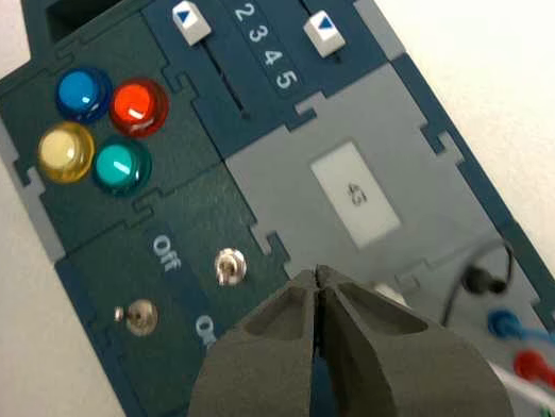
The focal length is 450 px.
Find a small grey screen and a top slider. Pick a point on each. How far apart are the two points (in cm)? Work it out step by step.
Small grey screen: pixel (357, 194), depth ~ 22.5 cm
Top slider: pixel (324, 35), depth ~ 21.8 cm
Gap across the image ~ 7.8 cm
Depth gap = 22.5 - 21.8 = 0.7 cm
Distance = sqrt(gap across the image**2 + depth gap**2) = sqrt(7.8**2 + 0.7**2) = 7.8 cm
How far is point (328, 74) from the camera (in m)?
0.23
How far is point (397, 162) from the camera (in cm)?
22.4
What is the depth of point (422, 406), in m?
0.07
